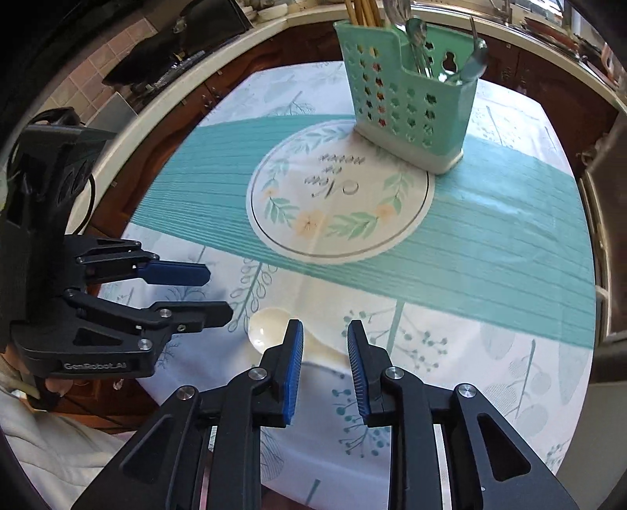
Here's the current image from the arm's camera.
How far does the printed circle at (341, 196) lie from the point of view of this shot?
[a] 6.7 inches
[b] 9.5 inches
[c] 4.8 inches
[b] 9.5 inches
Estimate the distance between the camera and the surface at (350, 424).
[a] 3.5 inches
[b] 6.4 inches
[b] 6.4 inches
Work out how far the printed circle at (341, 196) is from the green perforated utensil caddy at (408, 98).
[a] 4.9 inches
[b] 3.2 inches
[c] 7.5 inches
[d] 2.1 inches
[a] 4.9 inches
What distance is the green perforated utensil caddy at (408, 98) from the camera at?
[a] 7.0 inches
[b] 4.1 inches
[a] 7.0 inches
